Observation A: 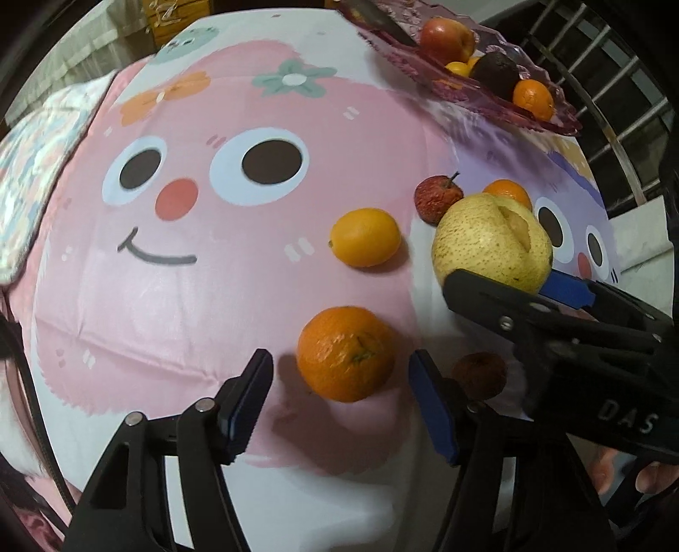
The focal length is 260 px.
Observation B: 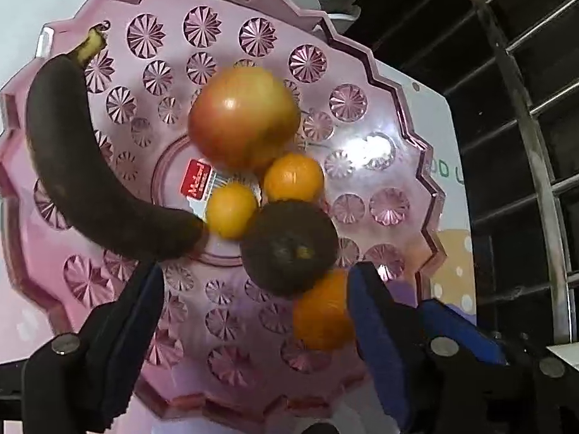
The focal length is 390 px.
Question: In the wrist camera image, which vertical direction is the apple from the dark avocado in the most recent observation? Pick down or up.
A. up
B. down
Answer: A

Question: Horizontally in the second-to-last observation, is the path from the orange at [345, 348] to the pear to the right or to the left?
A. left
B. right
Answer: B

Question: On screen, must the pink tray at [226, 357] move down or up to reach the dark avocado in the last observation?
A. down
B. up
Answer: B

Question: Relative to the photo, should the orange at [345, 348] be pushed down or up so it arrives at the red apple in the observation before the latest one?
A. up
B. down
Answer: A

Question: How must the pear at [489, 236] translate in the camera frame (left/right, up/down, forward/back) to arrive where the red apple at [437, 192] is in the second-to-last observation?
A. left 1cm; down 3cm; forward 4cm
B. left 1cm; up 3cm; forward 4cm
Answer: B

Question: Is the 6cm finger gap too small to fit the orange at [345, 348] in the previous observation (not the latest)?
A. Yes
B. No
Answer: B

